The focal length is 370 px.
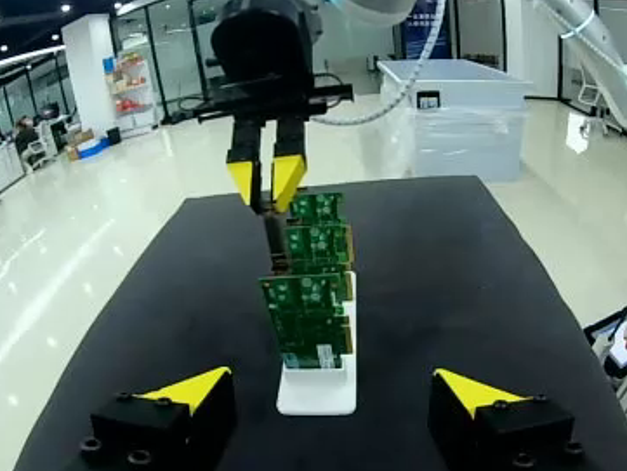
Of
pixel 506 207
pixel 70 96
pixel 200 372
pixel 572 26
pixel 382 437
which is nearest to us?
pixel 382 437

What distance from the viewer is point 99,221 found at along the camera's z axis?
2.870 metres

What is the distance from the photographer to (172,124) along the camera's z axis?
5.896 meters

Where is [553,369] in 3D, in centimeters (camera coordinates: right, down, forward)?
(26.1, 14.8, 32.0)

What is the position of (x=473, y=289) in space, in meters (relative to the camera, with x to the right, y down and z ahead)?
(0.216, 0.073, 0.460)

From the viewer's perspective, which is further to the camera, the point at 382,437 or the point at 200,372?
the point at 200,372

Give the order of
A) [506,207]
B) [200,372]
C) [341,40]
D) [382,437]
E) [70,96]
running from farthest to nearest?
[70,96]
[341,40]
[506,207]
[200,372]
[382,437]

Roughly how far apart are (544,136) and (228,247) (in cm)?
408.9

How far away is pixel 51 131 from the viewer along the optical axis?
516.1 cm

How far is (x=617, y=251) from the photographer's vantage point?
161.4 centimetres

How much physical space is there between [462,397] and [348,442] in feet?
0.870

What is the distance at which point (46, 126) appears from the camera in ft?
16.638

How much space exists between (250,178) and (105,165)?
5.137 m

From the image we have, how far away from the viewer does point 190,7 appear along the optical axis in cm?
485.7

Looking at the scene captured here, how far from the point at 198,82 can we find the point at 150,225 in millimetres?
3693

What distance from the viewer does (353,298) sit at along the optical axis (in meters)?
0.475

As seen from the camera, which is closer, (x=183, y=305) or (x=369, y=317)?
(x=369, y=317)

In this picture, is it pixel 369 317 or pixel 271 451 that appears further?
pixel 369 317

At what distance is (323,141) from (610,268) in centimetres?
281.7

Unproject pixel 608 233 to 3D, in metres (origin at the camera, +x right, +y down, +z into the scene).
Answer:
(1.868, -0.016, 1.771)

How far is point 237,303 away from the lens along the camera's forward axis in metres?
0.507

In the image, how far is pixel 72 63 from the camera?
15.582 ft

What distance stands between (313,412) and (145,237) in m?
2.481
